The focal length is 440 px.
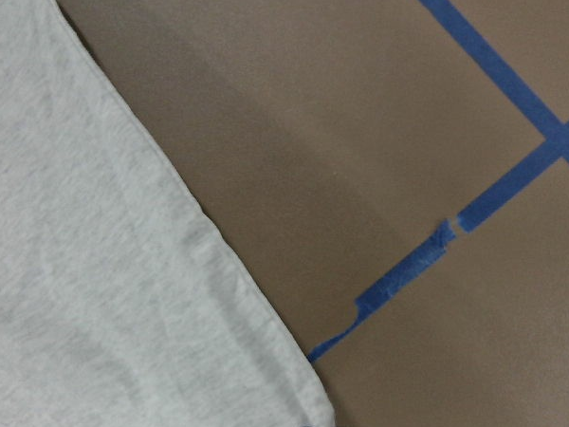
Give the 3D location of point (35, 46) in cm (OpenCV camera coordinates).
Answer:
(-12.9, -8.7, 22.7)

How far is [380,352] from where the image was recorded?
0.204 metres

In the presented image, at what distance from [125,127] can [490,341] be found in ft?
0.663

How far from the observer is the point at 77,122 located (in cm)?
22.3

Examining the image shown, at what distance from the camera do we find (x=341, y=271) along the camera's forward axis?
0.207 m

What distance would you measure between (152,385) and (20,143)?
5.51 inches

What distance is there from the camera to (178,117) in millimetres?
218

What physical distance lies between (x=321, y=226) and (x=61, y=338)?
5.48 inches

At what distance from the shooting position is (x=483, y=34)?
204mm

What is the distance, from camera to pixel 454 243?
20.2 centimetres

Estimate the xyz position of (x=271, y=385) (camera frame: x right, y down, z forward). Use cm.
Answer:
(-0.6, 7.6, 19.2)

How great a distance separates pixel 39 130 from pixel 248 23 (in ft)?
0.394

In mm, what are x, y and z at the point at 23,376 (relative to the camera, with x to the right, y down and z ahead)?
(-130, 81, 217)

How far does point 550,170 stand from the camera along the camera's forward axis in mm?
199

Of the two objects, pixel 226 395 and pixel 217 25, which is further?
pixel 217 25

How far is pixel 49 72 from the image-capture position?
0.226 m

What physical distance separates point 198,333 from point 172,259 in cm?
3.7

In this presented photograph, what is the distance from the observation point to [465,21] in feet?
0.675

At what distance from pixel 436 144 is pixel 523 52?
5.8 cm
